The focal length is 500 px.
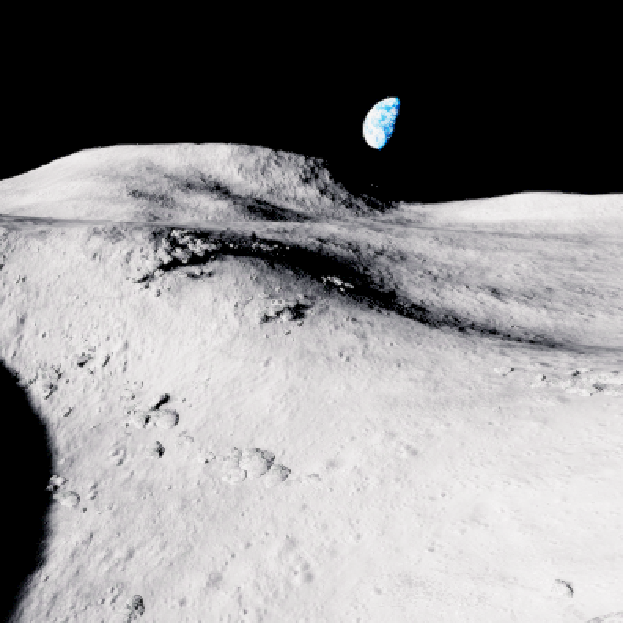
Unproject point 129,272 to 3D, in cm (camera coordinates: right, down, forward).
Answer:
(-1706, -346, 4609)

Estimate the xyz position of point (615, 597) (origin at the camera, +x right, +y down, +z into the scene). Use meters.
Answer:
(6.90, 6.57, 11.64)

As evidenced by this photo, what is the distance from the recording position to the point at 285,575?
17.2 metres

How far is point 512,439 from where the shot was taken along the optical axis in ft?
69.6

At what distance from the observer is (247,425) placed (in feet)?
97.9

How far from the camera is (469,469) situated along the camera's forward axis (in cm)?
1994

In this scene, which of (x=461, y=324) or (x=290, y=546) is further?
(x=461, y=324)

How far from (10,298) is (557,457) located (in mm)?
43272

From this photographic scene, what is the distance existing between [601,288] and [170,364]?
51657 mm

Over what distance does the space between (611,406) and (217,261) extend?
1424 inches

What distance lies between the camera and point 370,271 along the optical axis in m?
67.8

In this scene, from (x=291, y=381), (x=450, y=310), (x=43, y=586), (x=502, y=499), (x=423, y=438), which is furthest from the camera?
(x=450, y=310)

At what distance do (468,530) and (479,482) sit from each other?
2906 mm

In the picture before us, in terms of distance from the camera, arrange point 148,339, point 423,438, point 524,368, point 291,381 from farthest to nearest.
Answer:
point 148,339 → point 291,381 → point 524,368 → point 423,438

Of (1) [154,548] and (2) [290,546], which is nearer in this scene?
(2) [290,546]

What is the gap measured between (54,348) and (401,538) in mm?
33055

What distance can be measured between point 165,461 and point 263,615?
14196 millimetres

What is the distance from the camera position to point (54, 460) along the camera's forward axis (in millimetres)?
28917

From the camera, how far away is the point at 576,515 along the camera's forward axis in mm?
15184

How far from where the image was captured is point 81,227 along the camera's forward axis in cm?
5425

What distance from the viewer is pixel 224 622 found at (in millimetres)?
15512

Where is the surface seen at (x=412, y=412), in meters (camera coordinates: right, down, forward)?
(5.22, 5.47, 26.83)
